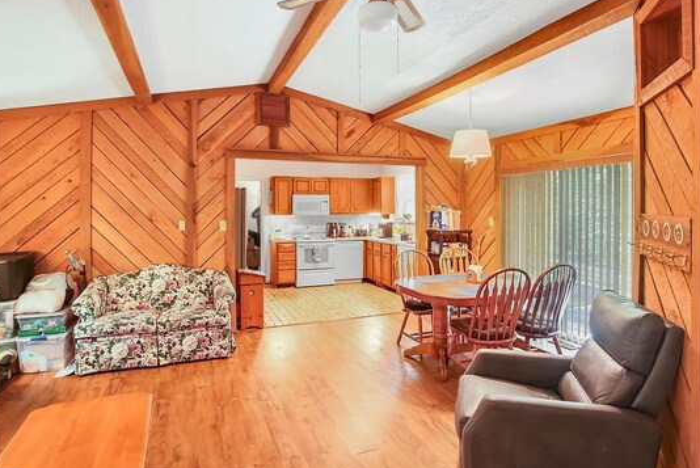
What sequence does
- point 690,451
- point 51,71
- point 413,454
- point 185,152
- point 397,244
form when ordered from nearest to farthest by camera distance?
1. point 690,451
2. point 413,454
3. point 51,71
4. point 185,152
5. point 397,244

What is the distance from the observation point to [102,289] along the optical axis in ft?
13.3

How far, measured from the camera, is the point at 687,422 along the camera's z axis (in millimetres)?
1651

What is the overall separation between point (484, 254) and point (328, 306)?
2.31m

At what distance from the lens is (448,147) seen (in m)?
5.96

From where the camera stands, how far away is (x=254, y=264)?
8.10 meters

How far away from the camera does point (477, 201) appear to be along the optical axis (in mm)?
5810

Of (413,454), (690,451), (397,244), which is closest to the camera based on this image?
(690,451)

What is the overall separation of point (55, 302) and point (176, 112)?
224 cm

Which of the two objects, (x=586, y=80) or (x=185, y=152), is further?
(x=185, y=152)

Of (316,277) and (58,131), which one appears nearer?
(58,131)

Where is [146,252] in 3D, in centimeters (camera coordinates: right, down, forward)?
(-220, 19, 450)

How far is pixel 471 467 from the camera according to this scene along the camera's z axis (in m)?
1.82

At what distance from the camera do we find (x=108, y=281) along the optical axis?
4.20 metres

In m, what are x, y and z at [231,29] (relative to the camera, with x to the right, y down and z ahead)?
(-0.88, -1.52, 3.04)

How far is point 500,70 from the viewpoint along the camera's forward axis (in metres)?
3.33

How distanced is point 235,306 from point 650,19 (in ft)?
14.0

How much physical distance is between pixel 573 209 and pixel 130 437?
14.1 ft

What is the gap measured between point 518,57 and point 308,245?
5.06 metres

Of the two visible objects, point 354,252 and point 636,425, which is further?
point 354,252

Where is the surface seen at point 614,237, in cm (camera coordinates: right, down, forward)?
(248, 3, 394)

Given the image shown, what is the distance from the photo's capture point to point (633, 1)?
2.22 m

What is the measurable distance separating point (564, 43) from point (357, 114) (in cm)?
294
